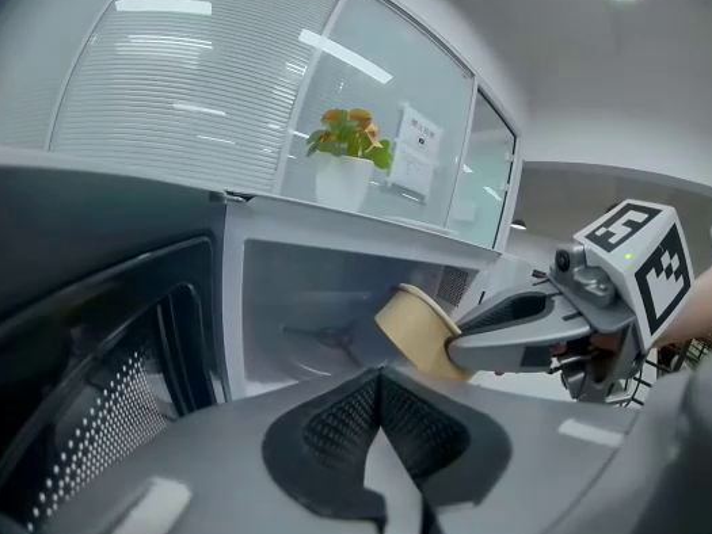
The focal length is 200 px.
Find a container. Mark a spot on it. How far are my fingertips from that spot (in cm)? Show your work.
Where the fingertips would meet: at (396, 362), depth ≈ 11.0 cm
Container: at (415, 328), depth ≈ 16.0 cm
Forward = object depth - fingertip depth = 16.0 - 11.0 = 5.0 cm
Right of the fingertips ≈ 1.9 cm
Down from the fingertips ≈ -0.5 cm
Distance = sqrt(forward^2 + right^2 + down^2) = sqrt(5.0^2 + 1.9^2 + (-0.5)^2) = 5.4 cm
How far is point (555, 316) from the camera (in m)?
0.116
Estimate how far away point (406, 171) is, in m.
1.101
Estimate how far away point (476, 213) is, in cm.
165.5
